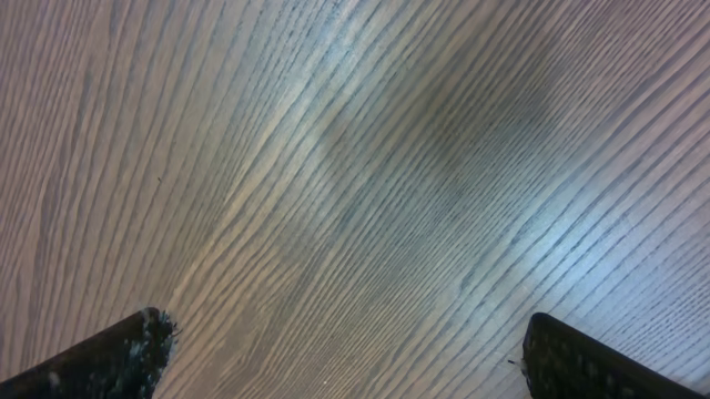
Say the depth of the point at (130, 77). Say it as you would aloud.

nine inches

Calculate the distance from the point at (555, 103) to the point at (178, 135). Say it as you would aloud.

nine inches

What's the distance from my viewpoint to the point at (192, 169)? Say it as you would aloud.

ten inches

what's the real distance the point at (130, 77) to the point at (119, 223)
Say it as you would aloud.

four inches

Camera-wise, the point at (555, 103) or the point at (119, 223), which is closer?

the point at (555, 103)

